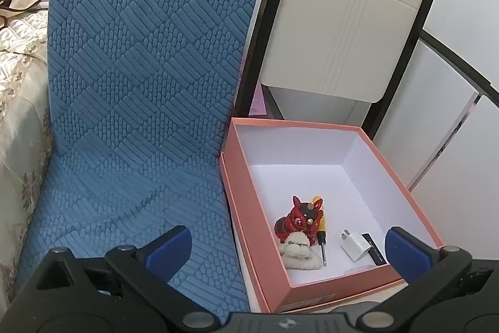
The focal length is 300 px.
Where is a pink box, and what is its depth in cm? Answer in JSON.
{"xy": [270, 161], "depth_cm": 66.0}
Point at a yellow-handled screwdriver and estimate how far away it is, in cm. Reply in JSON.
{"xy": [322, 223], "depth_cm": 55.3}
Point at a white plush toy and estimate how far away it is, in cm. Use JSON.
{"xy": [297, 254], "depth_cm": 48.3}
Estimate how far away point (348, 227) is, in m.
0.580
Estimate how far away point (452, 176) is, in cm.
52.5
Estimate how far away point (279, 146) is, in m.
0.648
